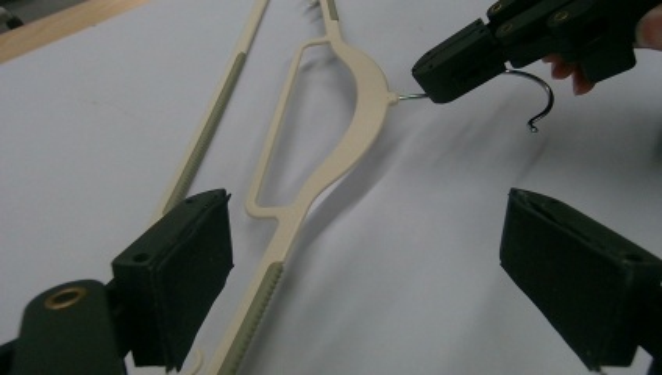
Tell me how far into the scene the point at (39,38) sits, measured from the camera.
A: 19.9 centimeters
B: 32.0 centimeters
Answer:
B
Who is nearer to the camera, the point at (480,328) or the point at (255,236)?
A: the point at (255,236)
B: the point at (480,328)
Answer:
B
need distance the point at (122,72) to the point at (519,146)
A: 57.3 centimeters
B: 29.1 centimeters
Answer:
B
which of the point at (519,146) and the point at (122,72) does the camera see from farther away
A: the point at (519,146)
B: the point at (122,72)
Answer:
B
How far from the camera would you say the point at (586,97) is?
A: 24.2 centimeters
B: 39.9 centimeters
Answer:
A
How far away does the point at (44,217) sit from the point where this was shot?
A: 18.5 centimeters
B: 11.8 centimeters
Answer:
A
Could you work out the distance between the point at (255,236) and the point at (586,97)?
A: 48.8 centimeters
B: 25.0 centimeters
C: 12.8 centimeters
D: 95.3 centimeters
Answer:
B
